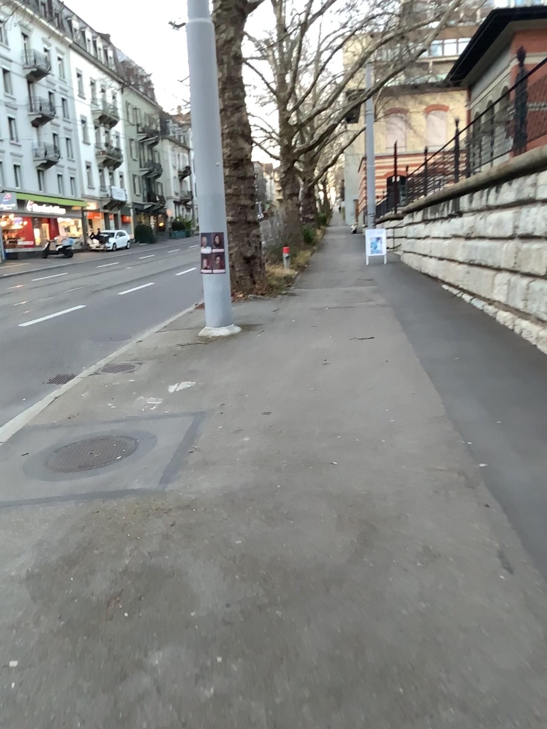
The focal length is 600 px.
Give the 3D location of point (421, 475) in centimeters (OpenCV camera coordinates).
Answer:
(91, 73, 367)

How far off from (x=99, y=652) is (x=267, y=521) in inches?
45.6

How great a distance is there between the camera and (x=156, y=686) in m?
2.14

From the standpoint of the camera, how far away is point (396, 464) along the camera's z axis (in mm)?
3865

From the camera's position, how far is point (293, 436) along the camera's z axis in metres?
4.49

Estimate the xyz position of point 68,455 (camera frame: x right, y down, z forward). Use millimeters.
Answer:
(-1528, 743, 4516)

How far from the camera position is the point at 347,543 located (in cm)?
297

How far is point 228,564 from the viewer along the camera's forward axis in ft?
9.46

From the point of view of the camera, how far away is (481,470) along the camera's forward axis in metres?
3.66

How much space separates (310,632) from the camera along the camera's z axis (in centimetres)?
234

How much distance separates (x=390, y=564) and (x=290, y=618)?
58cm

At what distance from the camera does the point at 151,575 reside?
2.85 m

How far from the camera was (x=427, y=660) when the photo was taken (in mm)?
2148

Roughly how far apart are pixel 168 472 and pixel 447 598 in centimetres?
211

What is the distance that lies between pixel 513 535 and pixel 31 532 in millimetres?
2573

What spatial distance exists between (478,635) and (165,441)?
2847 millimetres

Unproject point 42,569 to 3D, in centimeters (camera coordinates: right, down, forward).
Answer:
(-114, 106, 299)
